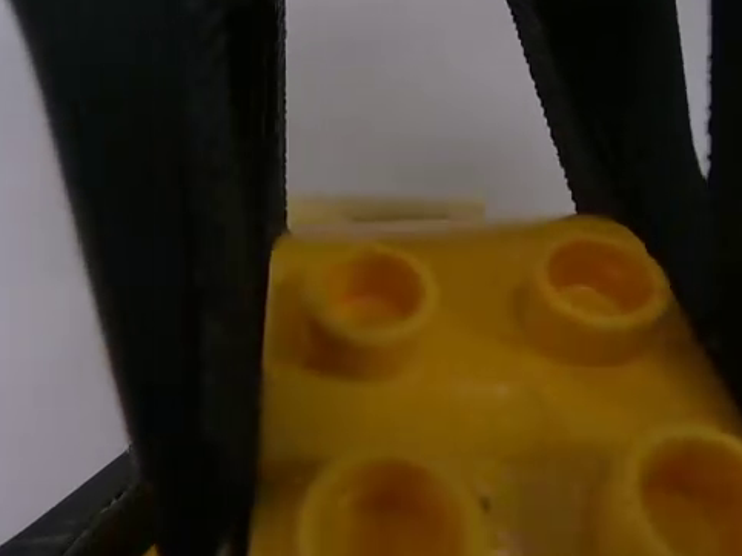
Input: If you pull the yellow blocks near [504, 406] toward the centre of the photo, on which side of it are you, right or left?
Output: left
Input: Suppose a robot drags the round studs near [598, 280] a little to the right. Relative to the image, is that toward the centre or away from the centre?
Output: away from the centre
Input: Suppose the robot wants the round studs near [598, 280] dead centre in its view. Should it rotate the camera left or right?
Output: right
